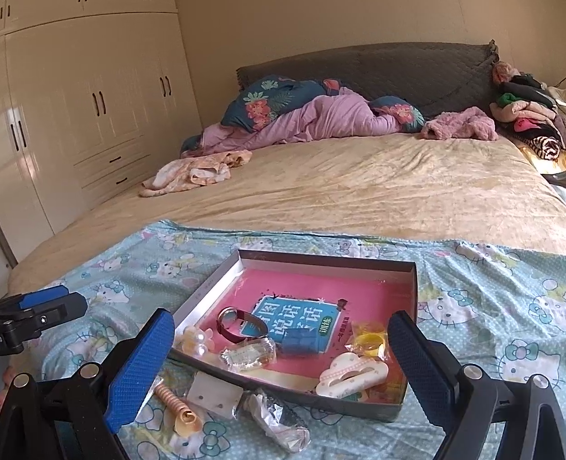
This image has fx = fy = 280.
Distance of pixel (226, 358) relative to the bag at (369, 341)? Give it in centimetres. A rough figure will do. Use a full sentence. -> distance from the bag at (369, 341) to pixel (226, 358) is roughly 16 centimetres
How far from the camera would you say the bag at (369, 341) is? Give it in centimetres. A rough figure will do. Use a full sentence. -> The scene depth at the bag at (369, 341) is 26 centimetres.
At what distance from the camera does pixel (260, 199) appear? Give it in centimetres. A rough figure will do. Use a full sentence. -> Pixel (260, 199) appears at a camera distance of 81 centimetres.
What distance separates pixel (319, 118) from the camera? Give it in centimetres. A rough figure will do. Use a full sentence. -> In camera coordinates, pixel (319, 118) has a depth of 145 centimetres.
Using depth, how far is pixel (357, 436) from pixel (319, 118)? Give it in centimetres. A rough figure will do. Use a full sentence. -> A string stretched from pixel (357, 436) to pixel (319, 118) would measure 149 centimetres.
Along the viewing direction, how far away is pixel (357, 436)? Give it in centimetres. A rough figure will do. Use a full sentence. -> In this image, the depth of pixel (357, 436) is roughly 20 centimetres.
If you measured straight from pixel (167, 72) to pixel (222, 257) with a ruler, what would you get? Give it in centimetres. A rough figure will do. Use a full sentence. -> Between pixel (167, 72) and pixel (222, 257), the distance is 271 centimetres.
